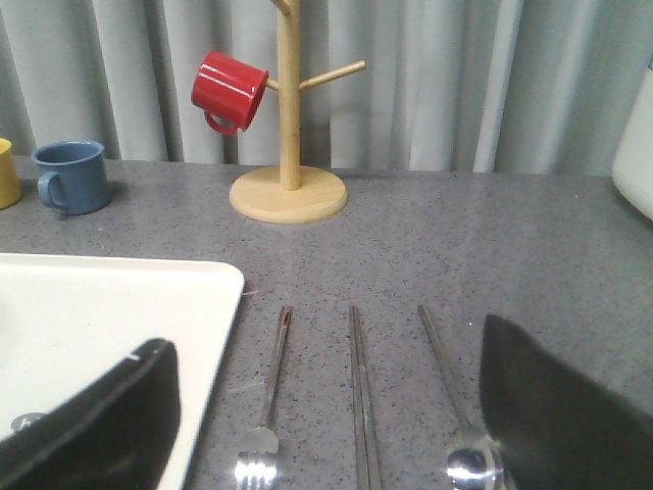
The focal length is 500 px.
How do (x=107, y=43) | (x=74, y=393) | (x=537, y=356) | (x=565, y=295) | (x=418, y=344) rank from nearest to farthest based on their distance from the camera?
(x=537, y=356) → (x=74, y=393) → (x=418, y=344) → (x=565, y=295) → (x=107, y=43)

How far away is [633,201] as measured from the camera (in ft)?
1.950

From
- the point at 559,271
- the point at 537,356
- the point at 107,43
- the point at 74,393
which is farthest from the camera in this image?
the point at 107,43

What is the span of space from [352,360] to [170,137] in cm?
49.9

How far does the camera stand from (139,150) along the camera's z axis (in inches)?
28.54

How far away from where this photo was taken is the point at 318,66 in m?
0.677

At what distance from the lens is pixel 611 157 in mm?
693

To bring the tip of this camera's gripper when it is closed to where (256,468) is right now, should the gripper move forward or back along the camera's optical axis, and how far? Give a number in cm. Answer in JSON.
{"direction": "forward", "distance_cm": 19.5}

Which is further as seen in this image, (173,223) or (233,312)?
(173,223)

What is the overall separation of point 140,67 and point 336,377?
0.525m

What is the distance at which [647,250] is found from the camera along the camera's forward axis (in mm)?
545

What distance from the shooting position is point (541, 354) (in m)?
0.097

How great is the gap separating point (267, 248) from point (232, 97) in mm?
172

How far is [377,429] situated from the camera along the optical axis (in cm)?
34.0

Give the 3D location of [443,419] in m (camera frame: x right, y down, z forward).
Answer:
(0.083, 0.128, 0.349)

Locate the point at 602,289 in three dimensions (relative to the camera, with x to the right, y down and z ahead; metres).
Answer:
(0.266, 0.054, 0.483)

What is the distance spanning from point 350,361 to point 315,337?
0.126 ft

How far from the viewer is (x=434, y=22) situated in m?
0.613

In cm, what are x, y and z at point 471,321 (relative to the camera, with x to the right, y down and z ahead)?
(12.9, 7.6, 43.8)

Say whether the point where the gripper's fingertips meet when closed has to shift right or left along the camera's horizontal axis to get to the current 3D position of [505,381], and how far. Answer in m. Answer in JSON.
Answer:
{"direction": "right", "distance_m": 0.034}

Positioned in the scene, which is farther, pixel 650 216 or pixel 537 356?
pixel 650 216

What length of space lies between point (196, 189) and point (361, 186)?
216mm

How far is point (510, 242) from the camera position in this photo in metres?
0.554

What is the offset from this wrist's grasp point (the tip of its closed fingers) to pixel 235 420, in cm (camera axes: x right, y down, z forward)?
(-6.3, 9.5, 22.8)

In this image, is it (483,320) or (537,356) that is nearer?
(537,356)

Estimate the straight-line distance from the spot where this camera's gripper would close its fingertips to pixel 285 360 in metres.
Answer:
0.286

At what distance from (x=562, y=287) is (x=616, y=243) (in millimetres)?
125
